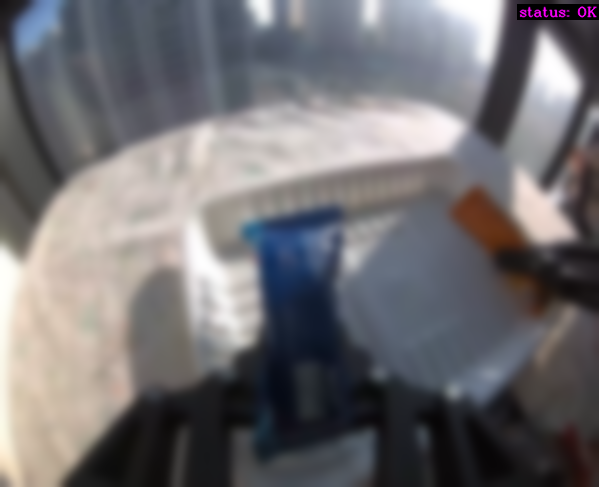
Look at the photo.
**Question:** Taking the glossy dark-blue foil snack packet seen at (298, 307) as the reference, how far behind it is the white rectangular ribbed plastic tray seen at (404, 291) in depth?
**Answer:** about 6.3 cm

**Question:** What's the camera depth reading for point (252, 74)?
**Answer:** about 35.3 cm

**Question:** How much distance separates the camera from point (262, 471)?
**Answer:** about 9.0 cm

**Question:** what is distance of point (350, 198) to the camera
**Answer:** about 20.4 cm

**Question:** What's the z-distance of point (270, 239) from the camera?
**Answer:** about 11.5 cm

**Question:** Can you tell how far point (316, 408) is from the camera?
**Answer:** about 7.9 cm

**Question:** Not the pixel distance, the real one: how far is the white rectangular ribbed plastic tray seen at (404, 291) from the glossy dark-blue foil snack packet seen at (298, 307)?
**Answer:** about 9.7 cm

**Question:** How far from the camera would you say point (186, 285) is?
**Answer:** about 13.1 cm

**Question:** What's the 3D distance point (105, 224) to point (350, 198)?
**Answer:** about 25.3 cm

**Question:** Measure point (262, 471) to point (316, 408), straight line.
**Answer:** about 6.6 cm

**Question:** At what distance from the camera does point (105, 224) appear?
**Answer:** about 21.0 cm

